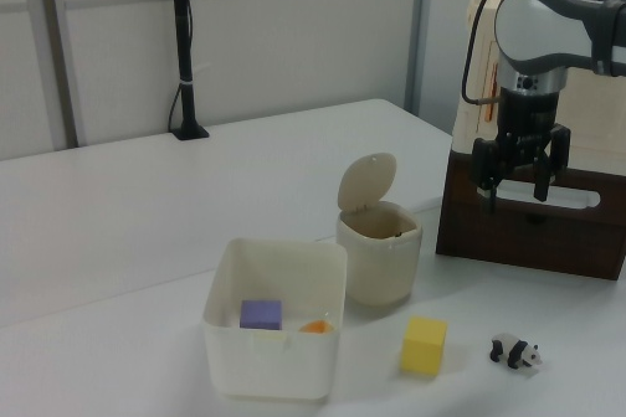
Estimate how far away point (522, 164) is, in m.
0.999
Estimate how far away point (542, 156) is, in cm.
100.2
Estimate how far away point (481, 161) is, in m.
0.968
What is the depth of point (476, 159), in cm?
97.6
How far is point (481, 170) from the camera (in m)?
0.970
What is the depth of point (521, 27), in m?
0.765
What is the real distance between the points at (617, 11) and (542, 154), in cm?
31.3
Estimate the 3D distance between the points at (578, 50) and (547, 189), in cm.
32.6
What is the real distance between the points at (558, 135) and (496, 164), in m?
0.097
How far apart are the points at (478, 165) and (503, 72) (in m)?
0.119
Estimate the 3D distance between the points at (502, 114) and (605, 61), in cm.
25.0
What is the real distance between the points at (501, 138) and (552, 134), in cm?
8.0
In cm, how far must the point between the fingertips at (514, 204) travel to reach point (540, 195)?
4.3
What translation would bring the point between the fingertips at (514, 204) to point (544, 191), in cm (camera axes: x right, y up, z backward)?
4.2, 1.8, -0.4
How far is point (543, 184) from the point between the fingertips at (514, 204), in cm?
4.9
